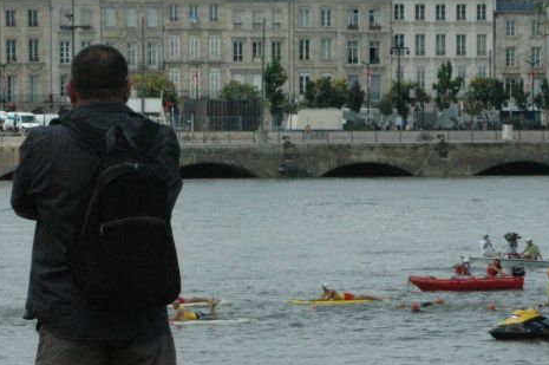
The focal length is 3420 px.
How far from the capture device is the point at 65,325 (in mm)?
12501

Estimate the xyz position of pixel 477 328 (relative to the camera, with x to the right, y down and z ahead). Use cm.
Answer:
(429, 309, 7218)

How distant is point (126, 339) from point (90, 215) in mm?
563

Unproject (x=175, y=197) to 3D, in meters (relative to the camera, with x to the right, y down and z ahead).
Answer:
(-0.38, 0.06, 12.96)

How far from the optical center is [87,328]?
40.8ft

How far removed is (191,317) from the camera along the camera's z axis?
7472 centimetres

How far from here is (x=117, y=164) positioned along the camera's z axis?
40.5ft

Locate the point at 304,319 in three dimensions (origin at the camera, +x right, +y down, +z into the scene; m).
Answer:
(0.66, 3.05, 76.10)

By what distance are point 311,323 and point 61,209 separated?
62014mm

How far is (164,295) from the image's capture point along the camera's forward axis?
12383 millimetres

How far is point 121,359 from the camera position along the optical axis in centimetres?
1269

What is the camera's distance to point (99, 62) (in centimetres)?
1287

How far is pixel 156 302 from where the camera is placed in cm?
1239

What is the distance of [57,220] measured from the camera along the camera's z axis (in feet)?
41.1
